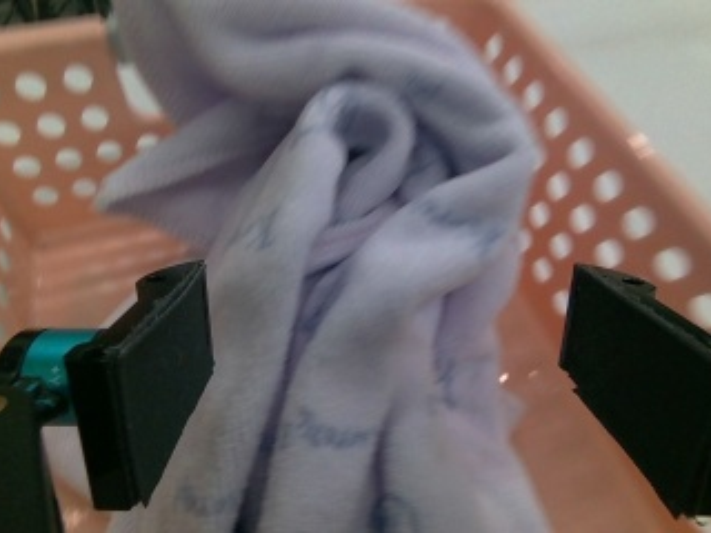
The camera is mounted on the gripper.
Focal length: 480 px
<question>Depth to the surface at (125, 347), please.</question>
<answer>The depth at the surface at (125, 347) is 2.5 inches.</answer>
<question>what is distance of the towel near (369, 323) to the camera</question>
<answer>The depth of the towel near (369, 323) is 4.5 inches.</answer>
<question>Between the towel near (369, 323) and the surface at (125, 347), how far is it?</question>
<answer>Straight-line distance, the surface at (125, 347) to the towel near (369, 323): 2.4 inches.</answer>
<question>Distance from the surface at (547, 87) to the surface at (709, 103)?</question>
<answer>Straight-line distance, the surface at (709, 103) to the surface at (547, 87): 7.4 inches.</answer>
